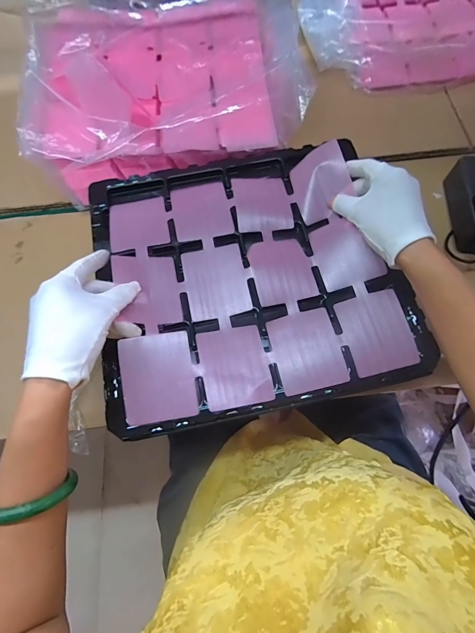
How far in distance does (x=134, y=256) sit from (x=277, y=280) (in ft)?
0.571

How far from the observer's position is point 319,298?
1.318ft

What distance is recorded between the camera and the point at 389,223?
35.1 centimetres

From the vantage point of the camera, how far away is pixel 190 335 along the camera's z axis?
39.0cm

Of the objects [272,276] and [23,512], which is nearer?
[23,512]

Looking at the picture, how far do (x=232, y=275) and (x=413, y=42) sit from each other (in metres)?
0.575

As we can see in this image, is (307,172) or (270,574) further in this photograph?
(307,172)

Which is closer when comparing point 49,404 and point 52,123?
point 49,404

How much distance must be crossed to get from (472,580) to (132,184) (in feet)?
1.677

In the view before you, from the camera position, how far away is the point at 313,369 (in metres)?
0.367

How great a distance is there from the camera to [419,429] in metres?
0.804

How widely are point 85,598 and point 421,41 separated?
1.547 m

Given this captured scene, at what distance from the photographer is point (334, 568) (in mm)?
220

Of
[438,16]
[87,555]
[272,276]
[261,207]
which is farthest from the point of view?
[87,555]

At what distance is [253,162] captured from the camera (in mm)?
472

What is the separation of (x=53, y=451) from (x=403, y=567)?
0.269 m

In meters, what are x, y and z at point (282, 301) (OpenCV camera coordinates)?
(0.053, -0.017, 0.396)

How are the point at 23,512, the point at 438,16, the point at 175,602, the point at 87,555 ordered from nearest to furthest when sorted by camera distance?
1. the point at 175,602
2. the point at 23,512
3. the point at 438,16
4. the point at 87,555

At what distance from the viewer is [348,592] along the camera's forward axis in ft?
0.632

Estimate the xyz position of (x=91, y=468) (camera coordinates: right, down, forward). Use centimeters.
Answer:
(-46.0, 47.9, 106.0)

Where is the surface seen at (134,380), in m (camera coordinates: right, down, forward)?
(-0.107, 0.066, 0.350)

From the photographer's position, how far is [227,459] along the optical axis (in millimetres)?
488

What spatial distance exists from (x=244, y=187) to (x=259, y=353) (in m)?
0.230
